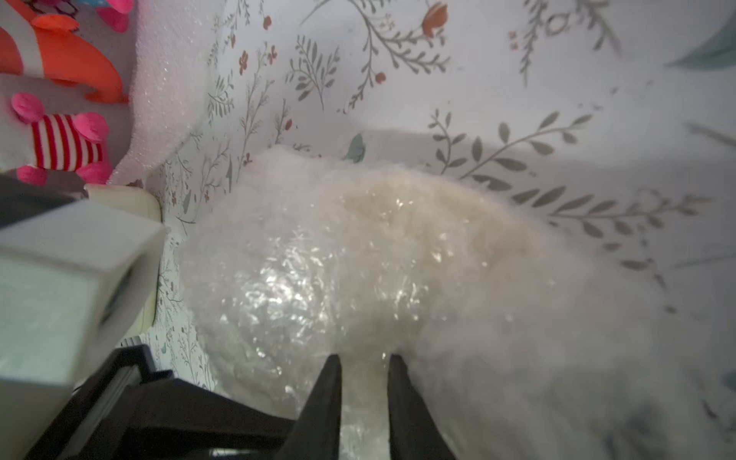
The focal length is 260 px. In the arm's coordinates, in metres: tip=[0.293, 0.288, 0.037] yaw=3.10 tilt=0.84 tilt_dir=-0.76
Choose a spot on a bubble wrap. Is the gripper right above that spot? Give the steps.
Bubble wrap: at (174, 31)
Spot straight below the gripper: (366, 372)
Gap right in the image: about -0.297 m
Gap up in the image: about 0.271 m
Image right, in the arm's axes = (cos(yaw), sin(yaw)) = (cos(3.10), sin(3.10)) = (-0.999, 0.042)
Image up, in the arm's axes = (-sin(yaw), cos(yaw)) = (-0.042, -0.999)
Move = gap right * image right + gap up * image up = -0.297 * (-0.999, 0.042) + 0.271 * (-0.042, -0.999) = (0.285, -0.283) m
Goal = tip + move = (0.293, 0.288) + (0.285, -0.283) = (0.578, 0.005) m
Length of the move = sqrt(0.285^2 + (-0.283)^2) = 0.402 m
Lined up (within 0.02 m)? 0.402 >= 0.02, so no
